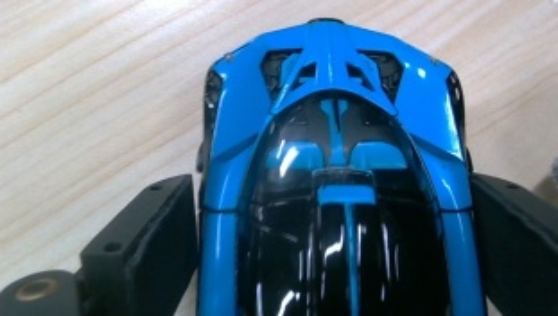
In this photo, of the spot at pixel 108,49 and the spot at pixel 280,130, the one closer to the camera is the spot at pixel 280,130.
The spot at pixel 280,130 and the spot at pixel 108,49 sit about 81 mm from each other.
The spot at pixel 273,103 lies at a distance from the spot at pixel 332,79 of about 15 mm.
From where the picture was taken, the spot at pixel 429,101 is about 92 mm away.
The depth of the spot at pixel 363,133 is 87 mm.
In camera coordinates, the spot at pixel 273,103 has a depth of 92 mm.
The spot at pixel 332,79 appears at a camera distance of 91 mm.
